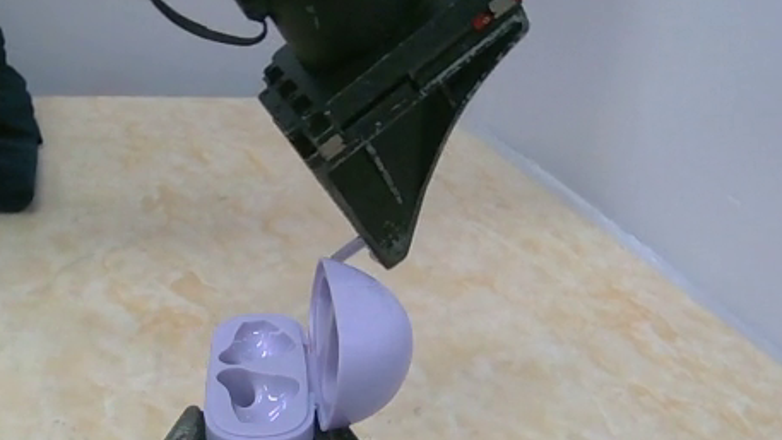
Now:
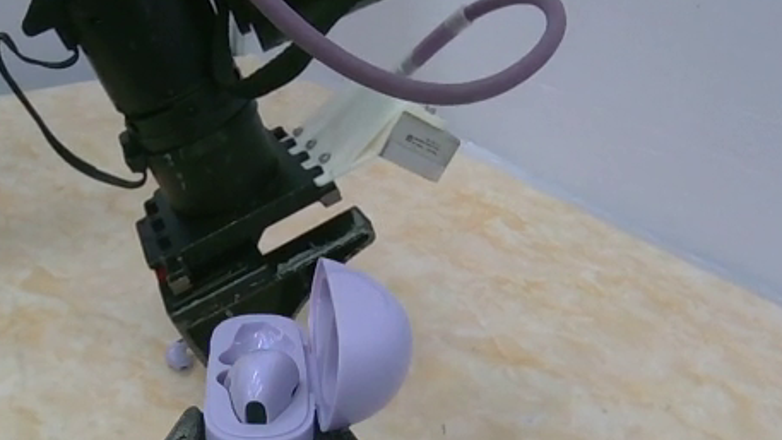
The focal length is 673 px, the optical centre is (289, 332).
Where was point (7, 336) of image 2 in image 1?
[150, 332]
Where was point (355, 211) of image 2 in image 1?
moved
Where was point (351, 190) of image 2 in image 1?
[500, 260]
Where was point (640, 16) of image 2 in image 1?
out of view
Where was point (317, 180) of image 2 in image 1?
moved
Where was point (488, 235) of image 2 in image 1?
[633, 338]
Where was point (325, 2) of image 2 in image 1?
moved
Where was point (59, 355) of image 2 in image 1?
[193, 362]
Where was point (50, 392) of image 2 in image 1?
[179, 397]
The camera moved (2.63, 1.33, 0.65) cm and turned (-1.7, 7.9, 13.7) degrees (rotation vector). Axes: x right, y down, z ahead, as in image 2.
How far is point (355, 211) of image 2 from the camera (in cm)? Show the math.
Same point in image 1: it moved, so can't triangulate
Depth by eye ~ 30.7 cm
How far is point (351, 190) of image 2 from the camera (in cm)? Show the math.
Same point in image 1: (500, 260)
Lens distortion: small
Without the rotation = (500, 260) rotated by (1.7, -7.9, -13.7) degrees = (379, 207)
Disparity in x = 379 - 351 = 28 px
Pixels from centre = 379 - 289 = 90 px
Depth = (focal length * move right - pixels from centre * move ahead) / disparity = (673 * 2.63 - 90 * 0.65) / 28 = (1769.99 - 58.5) / 28 = 1711.49 / 28 = 61.1 cm
